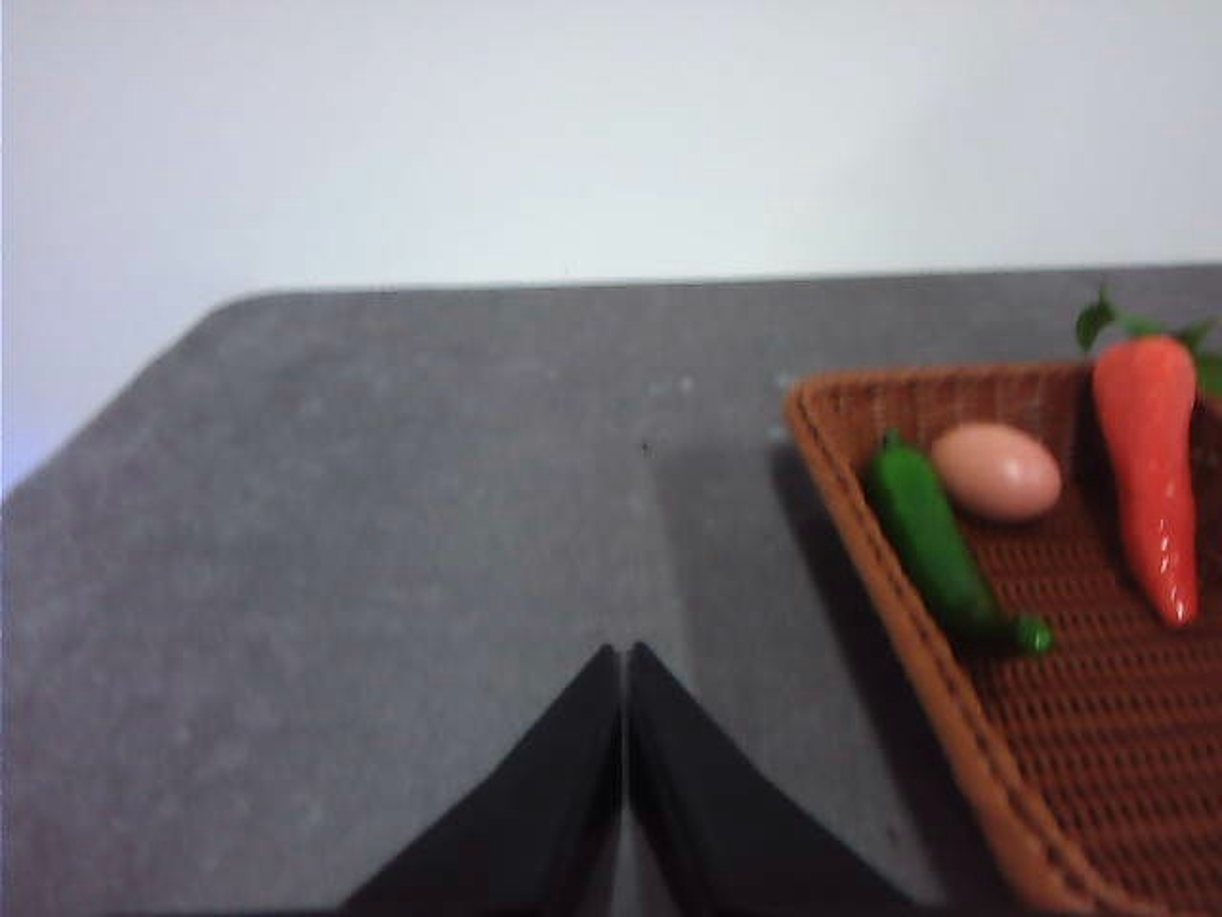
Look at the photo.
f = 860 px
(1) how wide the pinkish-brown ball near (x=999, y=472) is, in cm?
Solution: I'd estimate 4.5 centimetres.
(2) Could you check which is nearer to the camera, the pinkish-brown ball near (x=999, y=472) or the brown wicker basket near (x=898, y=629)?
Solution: Closer: the brown wicker basket
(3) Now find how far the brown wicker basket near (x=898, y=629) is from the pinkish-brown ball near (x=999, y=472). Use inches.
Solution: Around 5.7 inches.
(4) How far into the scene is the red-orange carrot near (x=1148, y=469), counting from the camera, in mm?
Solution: Somewhere near 368 millimetres.
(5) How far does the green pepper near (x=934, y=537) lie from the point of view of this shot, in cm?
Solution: Estimated at 35.7 centimetres.
